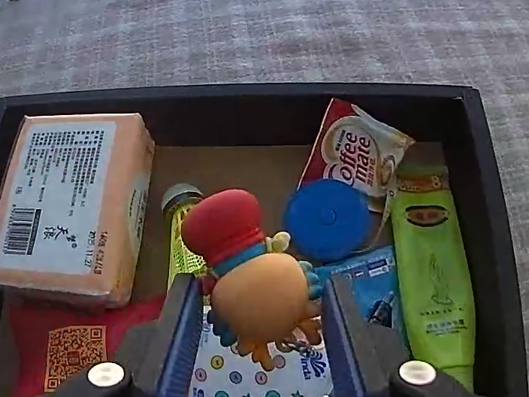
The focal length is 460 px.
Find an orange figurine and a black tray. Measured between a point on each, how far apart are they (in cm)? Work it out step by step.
Orange figurine: pixel (265, 295), depth ≈ 11.3 cm
Black tray: pixel (252, 115), depth ≈ 28.5 cm
Offset across the image ≈ 6.4 cm
Depth offset = 28.5 − 11.3 = 17.2 cm
Straight-line distance = √(offset across the image² + depth offset²) = √(6.4² + 17.2²) = 18.4 cm
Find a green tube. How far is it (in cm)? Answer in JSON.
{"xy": [428, 243], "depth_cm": 25.3}
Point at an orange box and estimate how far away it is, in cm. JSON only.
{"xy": [77, 179], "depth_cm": 24.5}
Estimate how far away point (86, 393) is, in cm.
7.1
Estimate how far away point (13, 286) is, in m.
0.218
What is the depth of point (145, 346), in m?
0.090
